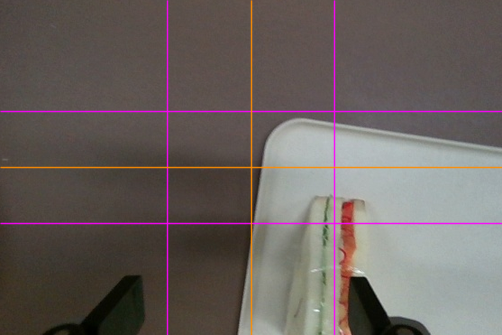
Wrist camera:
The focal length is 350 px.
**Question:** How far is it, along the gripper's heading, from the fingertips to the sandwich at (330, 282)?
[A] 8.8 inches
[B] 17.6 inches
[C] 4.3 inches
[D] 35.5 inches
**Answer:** [C]

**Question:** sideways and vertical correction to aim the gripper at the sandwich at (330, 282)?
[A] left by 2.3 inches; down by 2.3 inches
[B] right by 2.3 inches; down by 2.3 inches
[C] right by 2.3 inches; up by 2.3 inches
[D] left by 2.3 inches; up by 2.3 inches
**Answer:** [B]

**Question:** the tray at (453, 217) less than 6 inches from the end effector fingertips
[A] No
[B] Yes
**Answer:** [A]

